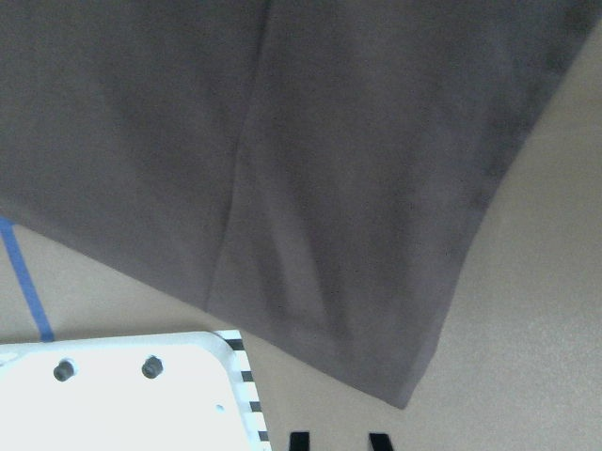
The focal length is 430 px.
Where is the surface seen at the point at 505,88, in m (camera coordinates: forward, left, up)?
(0.171, -0.080, 0.053)

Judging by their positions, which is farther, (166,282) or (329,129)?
(166,282)

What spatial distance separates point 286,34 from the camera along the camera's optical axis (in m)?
0.185

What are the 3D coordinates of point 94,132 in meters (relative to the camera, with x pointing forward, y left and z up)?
(0.220, 0.105, 0.047)

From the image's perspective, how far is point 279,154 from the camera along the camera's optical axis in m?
0.199

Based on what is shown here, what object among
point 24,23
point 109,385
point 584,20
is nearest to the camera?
point 584,20

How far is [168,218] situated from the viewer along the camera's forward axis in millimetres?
224

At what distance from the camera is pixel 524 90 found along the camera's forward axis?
170 mm

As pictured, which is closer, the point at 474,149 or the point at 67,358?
the point at 474,149

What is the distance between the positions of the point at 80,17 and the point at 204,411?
214 millimetres

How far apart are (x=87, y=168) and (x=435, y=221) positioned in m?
0.177

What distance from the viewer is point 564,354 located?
0.193 metres

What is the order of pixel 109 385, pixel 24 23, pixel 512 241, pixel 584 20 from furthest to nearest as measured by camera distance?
pixel 109 385 > pixel 24 23 > pixel 512 241 > pixel 584 20

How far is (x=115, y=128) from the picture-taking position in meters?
0.217

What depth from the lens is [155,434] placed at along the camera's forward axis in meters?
0.262

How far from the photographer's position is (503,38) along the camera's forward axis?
0.547 ft

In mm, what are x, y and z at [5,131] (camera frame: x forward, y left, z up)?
(231, 158, 50)

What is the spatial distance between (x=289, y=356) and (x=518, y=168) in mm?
143

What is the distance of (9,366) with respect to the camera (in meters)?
0.268

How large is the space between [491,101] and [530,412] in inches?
5.72

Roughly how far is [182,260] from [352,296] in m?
0.091

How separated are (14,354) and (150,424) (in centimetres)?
9.8
